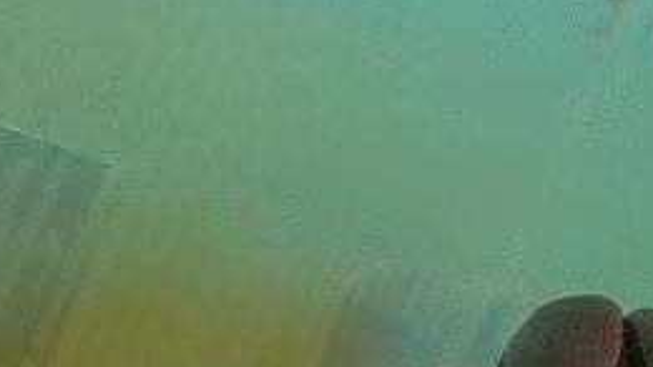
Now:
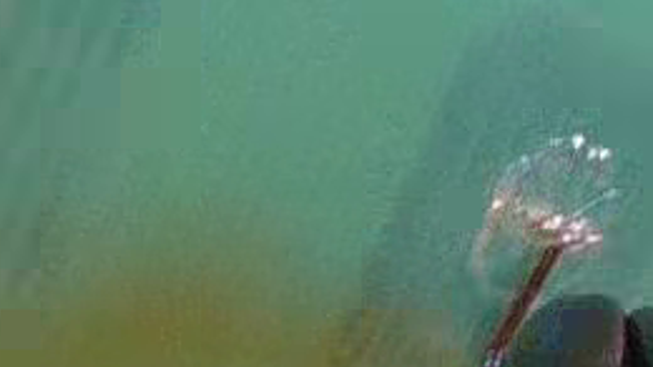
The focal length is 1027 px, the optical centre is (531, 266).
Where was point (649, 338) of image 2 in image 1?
on the gripper
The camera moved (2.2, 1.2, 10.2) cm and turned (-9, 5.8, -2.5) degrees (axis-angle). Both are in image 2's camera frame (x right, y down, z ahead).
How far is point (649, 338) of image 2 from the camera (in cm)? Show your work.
In image 1: it moves with the camera, so can't triangulate
Depth by eye ≈ 8.9 cm
